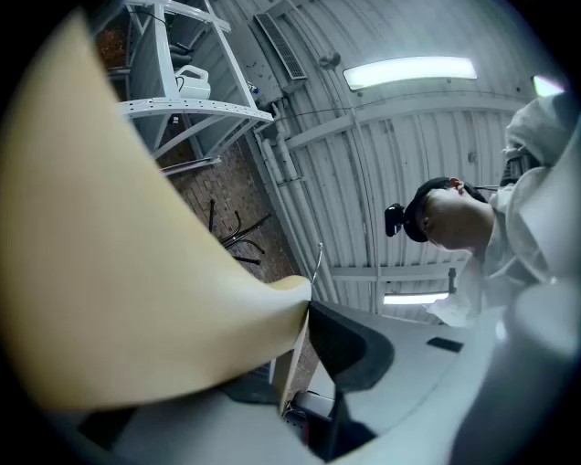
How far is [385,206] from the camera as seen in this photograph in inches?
54.81

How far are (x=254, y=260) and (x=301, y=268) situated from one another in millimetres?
1599

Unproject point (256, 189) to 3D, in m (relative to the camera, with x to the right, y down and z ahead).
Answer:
(-0.382, -0.480, 1.473)

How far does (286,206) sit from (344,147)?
0.93 m

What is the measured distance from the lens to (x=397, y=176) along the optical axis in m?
1.19

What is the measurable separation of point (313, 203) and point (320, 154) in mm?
620

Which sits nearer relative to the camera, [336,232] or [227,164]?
[227,164]

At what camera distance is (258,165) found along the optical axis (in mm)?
1527

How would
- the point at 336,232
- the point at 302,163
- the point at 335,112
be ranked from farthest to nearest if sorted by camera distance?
the point at 336,232 > the point at 302,163 > the point at 335,112

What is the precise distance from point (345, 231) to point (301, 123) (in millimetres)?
1483

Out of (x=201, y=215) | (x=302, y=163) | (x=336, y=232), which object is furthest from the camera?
(x=336, y=232)

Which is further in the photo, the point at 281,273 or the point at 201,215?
the point at 281,273

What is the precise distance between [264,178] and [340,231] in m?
1.22

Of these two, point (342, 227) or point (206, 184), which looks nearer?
point (206, 184)

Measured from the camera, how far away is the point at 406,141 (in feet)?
3.20

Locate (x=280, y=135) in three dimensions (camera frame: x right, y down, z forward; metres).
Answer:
(-0.097, -0.964, 1.203)

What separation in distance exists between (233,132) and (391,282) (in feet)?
9.64

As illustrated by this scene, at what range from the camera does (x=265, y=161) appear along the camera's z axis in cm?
136.7

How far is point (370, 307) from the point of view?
7.538 ft

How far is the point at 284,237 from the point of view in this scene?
1.82 metres

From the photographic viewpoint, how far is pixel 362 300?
229.8 centimetres

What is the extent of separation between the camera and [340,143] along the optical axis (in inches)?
51.70

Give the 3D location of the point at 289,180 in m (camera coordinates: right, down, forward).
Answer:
(-0.016, -0.565, 1.434)
